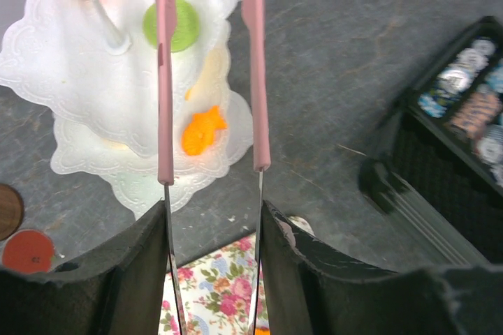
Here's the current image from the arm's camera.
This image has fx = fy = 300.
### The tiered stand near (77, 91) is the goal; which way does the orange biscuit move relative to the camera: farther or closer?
Closer.

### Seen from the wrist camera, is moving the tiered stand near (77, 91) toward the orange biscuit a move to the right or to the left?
Right.

